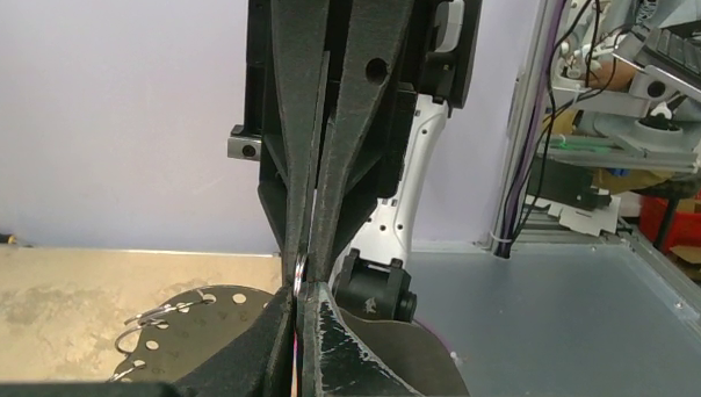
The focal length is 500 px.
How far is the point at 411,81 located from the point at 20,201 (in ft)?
2.728

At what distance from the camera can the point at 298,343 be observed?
0.370ft

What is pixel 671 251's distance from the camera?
8.009ft

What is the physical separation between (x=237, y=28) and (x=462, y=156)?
0.398m

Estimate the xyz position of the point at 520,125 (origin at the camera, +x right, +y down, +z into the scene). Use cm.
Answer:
(25.9, -11.0, 77.2)

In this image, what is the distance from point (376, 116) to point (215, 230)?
0.708 meters

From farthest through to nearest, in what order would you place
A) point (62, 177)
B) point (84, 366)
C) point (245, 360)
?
1. point (62, 177)
2. point (84, 366)
3. point (245, 360)

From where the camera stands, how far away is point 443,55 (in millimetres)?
203

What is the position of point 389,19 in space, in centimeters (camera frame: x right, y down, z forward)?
(1.3, -6.0, 16.9)

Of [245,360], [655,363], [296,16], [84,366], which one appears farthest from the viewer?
[655,363]

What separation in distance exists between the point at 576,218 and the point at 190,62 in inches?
30.29

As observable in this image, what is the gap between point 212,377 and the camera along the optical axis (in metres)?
0.079

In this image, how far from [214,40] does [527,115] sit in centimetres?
47.7

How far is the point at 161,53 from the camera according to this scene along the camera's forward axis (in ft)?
2.343

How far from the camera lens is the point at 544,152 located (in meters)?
0.808

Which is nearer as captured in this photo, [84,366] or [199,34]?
[84,366]

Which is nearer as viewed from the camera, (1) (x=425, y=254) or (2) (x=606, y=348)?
(2) (x=606, y=348)

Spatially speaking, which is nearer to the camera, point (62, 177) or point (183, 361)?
point (183, 361)

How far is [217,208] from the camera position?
2.723ft

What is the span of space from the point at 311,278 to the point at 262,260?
2.210 ft

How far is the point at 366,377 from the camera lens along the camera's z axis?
8.1 centimetres

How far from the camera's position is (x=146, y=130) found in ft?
2.507

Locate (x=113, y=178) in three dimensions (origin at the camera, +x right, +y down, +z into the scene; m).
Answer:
(-0.386, -0.033, 0.796)
